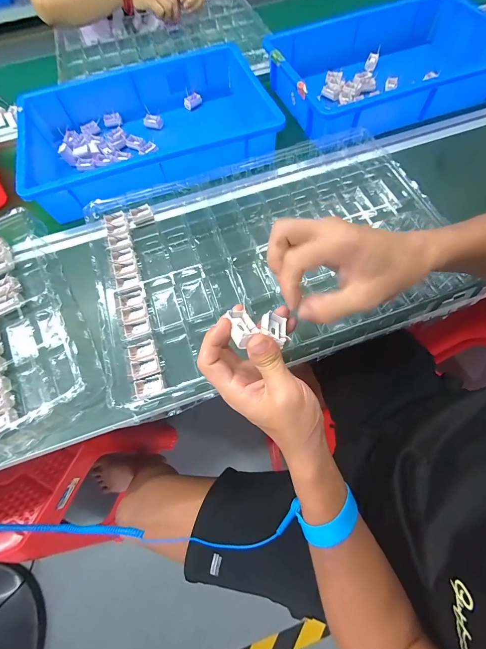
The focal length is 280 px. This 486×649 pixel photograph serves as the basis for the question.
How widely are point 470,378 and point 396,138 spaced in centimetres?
92.5

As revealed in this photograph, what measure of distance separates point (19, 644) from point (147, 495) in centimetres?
86.4

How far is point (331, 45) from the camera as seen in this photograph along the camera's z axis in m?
0.64

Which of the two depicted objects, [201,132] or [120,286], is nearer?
[120,286]

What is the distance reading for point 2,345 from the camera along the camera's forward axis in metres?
0.38

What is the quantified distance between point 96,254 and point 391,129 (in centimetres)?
58.1

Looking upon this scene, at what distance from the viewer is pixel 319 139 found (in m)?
0.49

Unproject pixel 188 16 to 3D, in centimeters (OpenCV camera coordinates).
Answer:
(-14.8, -83.6, 77.5)

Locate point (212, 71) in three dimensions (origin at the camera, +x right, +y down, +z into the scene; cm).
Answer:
(-6.4, -52.8, 59.5)

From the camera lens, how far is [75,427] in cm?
34.2

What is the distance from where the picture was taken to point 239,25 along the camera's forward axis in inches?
28.28

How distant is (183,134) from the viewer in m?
0.61

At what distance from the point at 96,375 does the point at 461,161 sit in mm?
711

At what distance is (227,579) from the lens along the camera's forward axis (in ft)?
1.29

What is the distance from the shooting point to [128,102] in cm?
59.5

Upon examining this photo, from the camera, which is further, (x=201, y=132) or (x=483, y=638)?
(x=201, y=132)

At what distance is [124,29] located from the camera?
0.80m

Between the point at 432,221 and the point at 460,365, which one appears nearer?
the point at 432,221

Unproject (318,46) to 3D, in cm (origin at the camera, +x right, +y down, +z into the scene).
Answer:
(16.7, -61.3, 62.9)

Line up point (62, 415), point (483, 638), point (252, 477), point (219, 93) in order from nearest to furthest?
1. point (483, 638)
2. point (62, 415)
3. point (252, 477)
4. point (219, 93)

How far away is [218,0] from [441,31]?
575 mm

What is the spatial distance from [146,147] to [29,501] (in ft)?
2.39

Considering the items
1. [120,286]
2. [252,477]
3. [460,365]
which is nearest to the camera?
[120,286]
